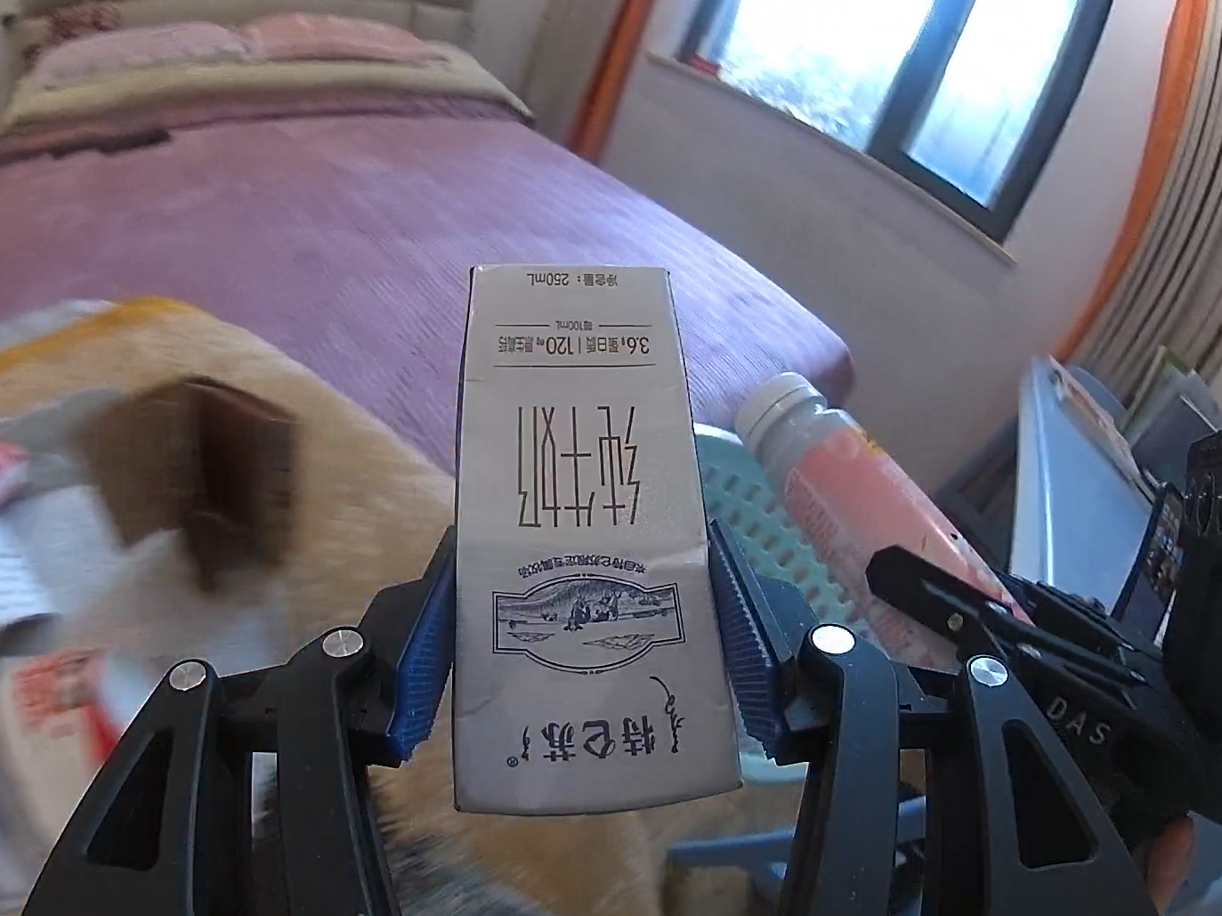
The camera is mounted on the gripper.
grip width for the white box - 4.8 cm
the white box camera distance - 8.9 cm
